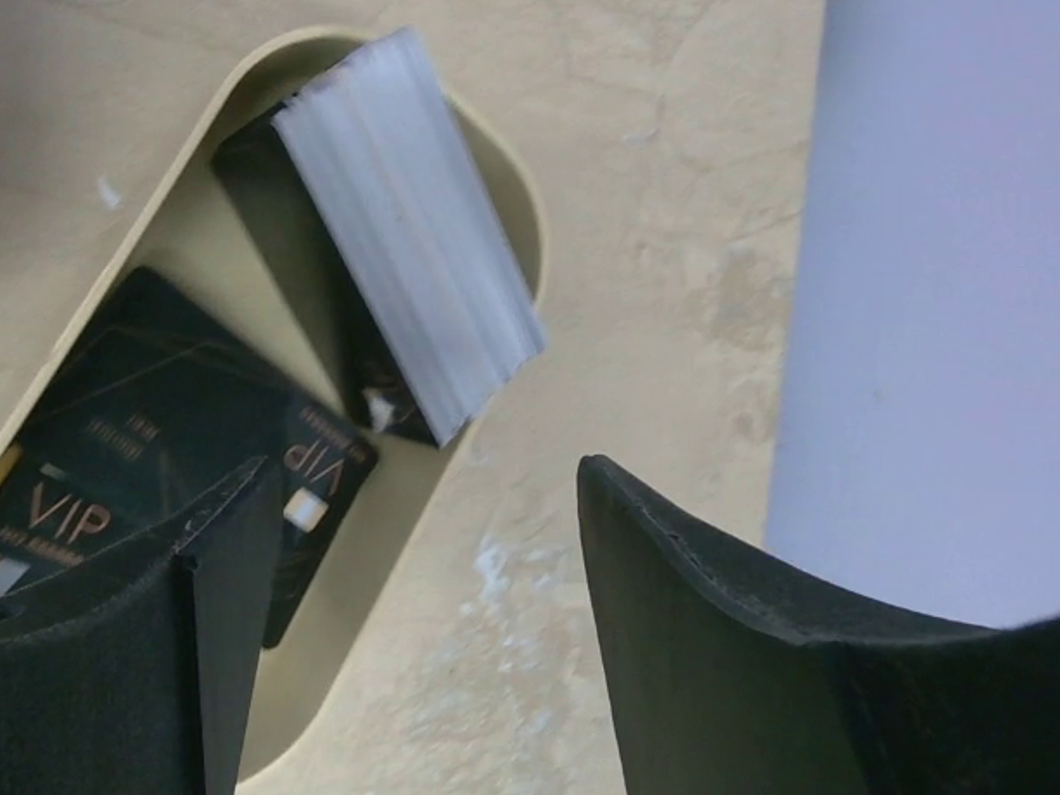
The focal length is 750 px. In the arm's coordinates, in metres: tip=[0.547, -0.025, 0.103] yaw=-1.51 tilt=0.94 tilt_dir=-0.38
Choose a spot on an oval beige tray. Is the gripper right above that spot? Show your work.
Oval beige tray: at (194, 246)
Going straight down, the gripper lands at: (298, 428)
Offset right in the image ≈ -0.026 m
Offset up in the image ≈ 0.051 m
Image right, in the arm's axes = (cos(yaw), sin(yaw)) = (cos(-1.51), sin(-1.51)) = (0.061, -0.998)
Image up, in the arm's axes = (-sin(yaw), cos(yaw)) = (0.998, 0.061)
Move = offset right · image right + offset up · image up = -0.026 · (0.061, -0.998) + 0.051 · (0.998, 0.061) = (0.049, 0.029) m
Goal = tip + move = (0.547, -0.025) + (0.049, 0.029) = (0.596, 0.004) m
Distance to move = √(0.049² + 0.029²) = 0.057 m
Lined up (within 0.02 m)? 0.057 ≥ 0.02, so no
